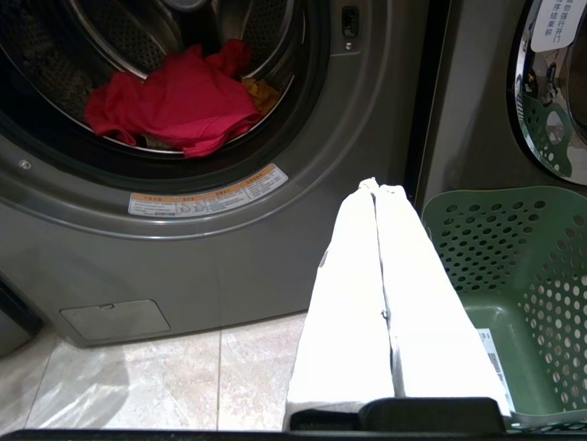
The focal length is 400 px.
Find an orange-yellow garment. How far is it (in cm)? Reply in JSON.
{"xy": [260, 91], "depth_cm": 70.3}
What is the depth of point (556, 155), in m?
0.612
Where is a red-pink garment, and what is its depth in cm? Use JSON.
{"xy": [175, 101], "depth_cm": 61.9}
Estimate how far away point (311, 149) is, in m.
0.592
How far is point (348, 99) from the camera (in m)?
0.549
